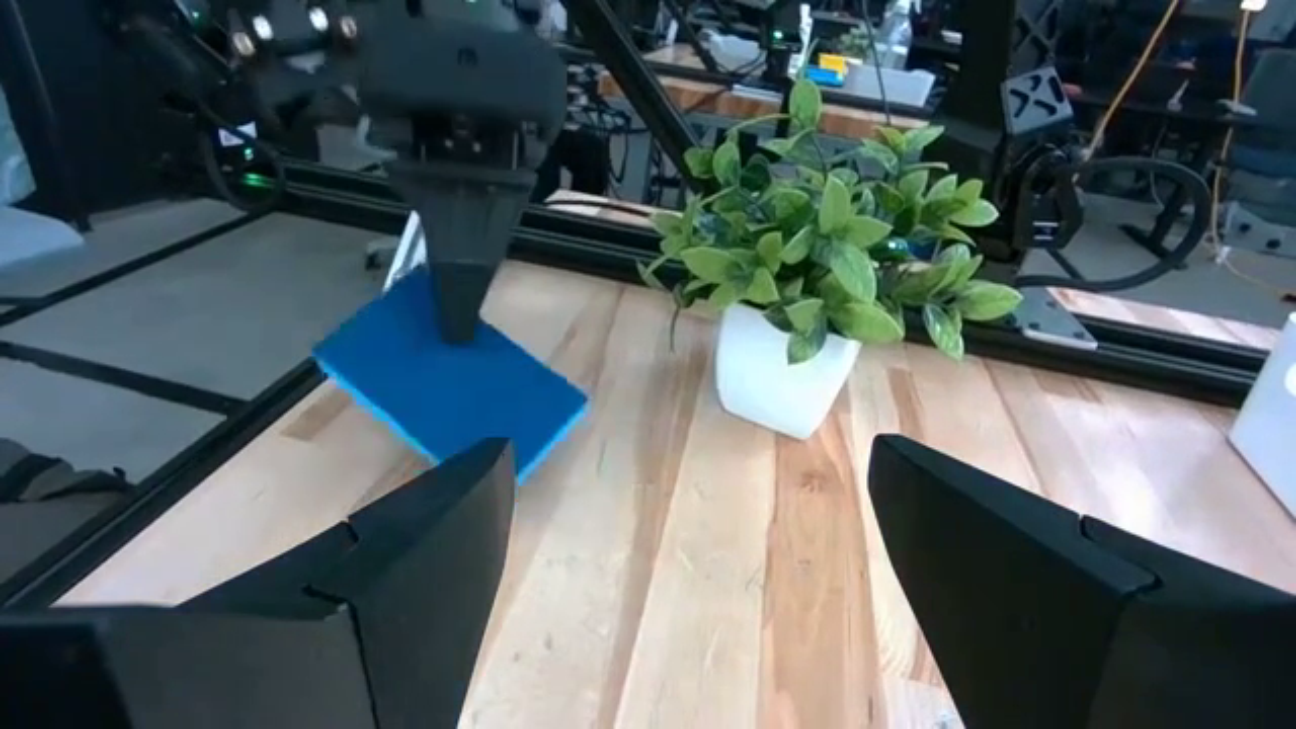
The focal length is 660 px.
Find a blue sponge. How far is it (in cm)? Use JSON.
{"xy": [456, 393], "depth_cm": 27.4}
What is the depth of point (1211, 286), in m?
3.144
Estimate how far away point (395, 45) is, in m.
0.190
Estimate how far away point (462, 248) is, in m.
0.264
